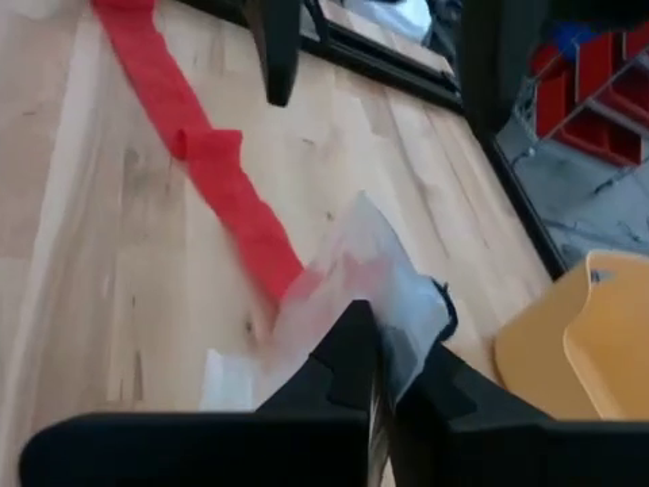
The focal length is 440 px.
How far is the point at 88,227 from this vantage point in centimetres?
27.5

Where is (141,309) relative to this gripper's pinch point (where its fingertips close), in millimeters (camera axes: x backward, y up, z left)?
(-153, -20, 122)

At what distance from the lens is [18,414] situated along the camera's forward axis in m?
0.205

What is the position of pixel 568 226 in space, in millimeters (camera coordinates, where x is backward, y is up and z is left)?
(-2716, 106, -1540)

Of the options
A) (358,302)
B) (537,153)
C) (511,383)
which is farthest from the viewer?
(537,153)

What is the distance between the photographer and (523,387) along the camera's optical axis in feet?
1.173

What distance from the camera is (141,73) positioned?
1.225 ft

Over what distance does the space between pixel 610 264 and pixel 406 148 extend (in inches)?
10.28

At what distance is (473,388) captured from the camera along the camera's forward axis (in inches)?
2.55

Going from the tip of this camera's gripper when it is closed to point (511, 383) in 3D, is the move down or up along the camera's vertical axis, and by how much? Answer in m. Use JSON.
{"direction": "down", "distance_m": 0.101}

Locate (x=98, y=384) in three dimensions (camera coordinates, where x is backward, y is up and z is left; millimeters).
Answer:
(-228, -73, 117)

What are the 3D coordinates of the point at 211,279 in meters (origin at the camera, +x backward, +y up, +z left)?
(-0.298, -0.024, 0.076)

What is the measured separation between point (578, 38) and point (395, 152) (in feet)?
9.718

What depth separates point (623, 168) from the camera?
314.2cm

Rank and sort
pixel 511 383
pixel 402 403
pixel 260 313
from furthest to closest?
pixel 511 383, pixel 260 313, pixel 402 403

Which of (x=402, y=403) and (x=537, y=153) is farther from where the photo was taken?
(x=537, y=153)

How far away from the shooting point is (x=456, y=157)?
0.596 metres

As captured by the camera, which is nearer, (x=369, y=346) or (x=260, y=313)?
(x=369, y=346)

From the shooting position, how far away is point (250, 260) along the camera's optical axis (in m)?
0.321

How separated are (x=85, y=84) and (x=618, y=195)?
4.121 meters

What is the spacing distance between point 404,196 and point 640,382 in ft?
0.982

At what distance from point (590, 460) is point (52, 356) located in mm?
252

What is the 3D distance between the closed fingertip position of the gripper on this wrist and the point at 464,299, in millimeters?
342

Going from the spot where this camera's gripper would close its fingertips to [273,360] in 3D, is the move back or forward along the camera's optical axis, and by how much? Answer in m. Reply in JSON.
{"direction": "forward", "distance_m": 0.176}

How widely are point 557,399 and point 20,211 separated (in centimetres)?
38.9

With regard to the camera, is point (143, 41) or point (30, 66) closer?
point (30, 66)

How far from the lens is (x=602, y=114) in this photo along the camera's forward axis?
9.063ft
